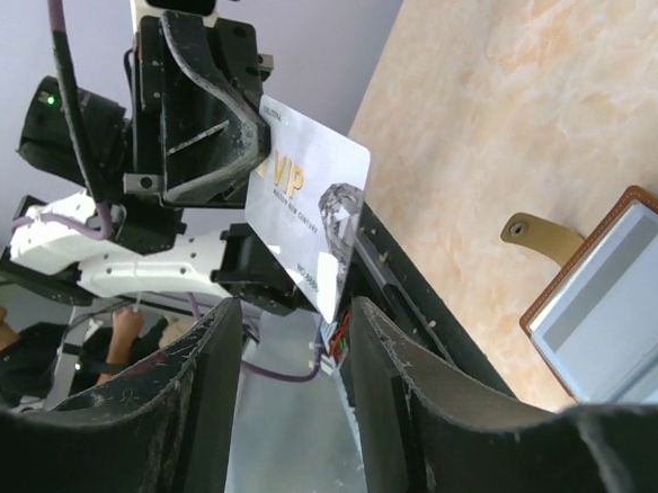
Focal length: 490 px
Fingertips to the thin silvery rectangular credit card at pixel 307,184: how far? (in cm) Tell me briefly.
About 4.5cm straight-line.
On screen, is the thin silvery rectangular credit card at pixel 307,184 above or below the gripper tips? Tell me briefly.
The thin silvery rectangular credit card at pixel 307,184 appears above the gripper tips in the photo.
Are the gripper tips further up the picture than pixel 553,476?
Yes.
